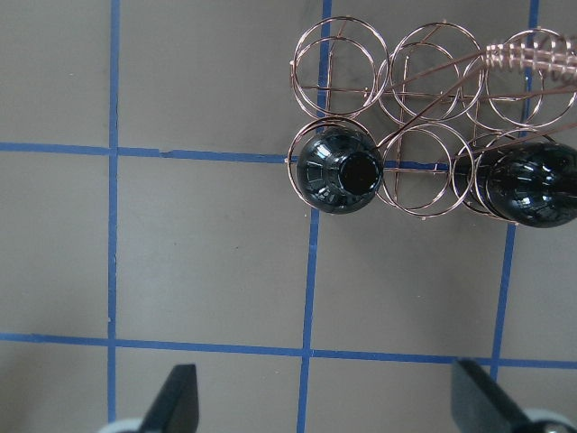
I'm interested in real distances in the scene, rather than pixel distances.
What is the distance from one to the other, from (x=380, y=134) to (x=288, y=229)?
0.158 m

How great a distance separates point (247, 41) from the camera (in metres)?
0.480

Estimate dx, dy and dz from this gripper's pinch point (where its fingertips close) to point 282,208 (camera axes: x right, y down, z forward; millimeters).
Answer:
(-24, -66, 344)

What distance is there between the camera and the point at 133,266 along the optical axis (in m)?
0.513

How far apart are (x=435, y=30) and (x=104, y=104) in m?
0.391

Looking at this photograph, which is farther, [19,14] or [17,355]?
[17,355]

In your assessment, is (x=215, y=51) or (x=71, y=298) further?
(x=71, y=298)

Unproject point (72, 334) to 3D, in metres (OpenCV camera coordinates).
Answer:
(-0.279, 0.152, 0.524)

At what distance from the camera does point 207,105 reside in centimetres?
48.9

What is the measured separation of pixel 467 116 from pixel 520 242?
166 millimetres

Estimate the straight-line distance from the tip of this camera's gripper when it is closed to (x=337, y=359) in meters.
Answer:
0.390

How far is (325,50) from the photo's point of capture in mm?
482

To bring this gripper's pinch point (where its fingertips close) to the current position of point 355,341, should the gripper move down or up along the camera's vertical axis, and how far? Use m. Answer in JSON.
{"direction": "down", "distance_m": 0.101}

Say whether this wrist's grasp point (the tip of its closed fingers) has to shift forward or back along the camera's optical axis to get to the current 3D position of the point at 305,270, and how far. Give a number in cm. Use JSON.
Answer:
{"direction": "forward", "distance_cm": 35.3}

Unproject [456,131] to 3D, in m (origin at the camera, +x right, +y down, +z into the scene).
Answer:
(0.192, -0.097, 0.492)

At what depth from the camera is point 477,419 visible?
0.408 feet

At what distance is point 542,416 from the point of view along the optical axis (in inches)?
21.04

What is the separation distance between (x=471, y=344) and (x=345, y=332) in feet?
0.520

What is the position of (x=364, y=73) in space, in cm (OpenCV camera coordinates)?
(8.2, -16.3, 48.5)

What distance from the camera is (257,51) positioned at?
0.482m

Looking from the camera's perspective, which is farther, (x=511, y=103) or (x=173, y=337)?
(x=173, y=337)

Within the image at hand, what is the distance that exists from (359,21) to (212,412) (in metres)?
0.497

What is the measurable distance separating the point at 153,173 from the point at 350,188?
326mm

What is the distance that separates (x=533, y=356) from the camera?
1.722 ft

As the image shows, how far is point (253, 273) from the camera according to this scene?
514mm
